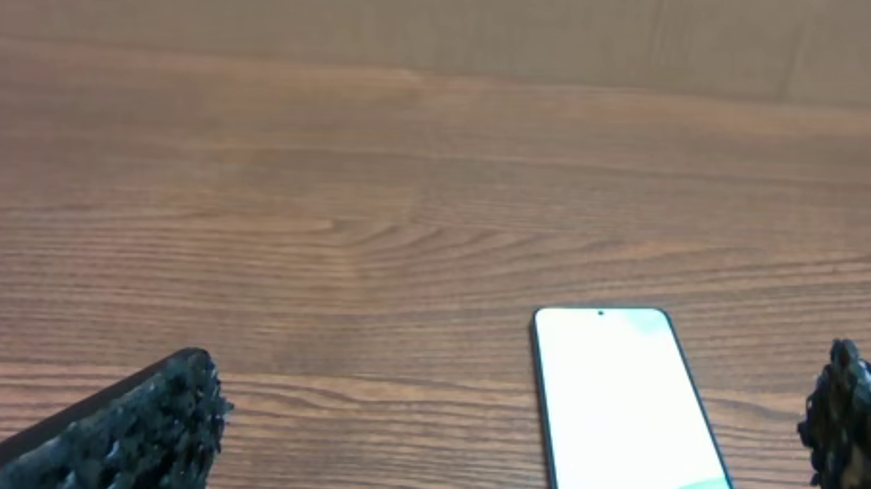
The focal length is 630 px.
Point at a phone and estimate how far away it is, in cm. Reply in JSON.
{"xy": [634, 457], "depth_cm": 26.5}
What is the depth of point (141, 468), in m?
0.08
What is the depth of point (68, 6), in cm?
58.1
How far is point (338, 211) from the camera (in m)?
0.41
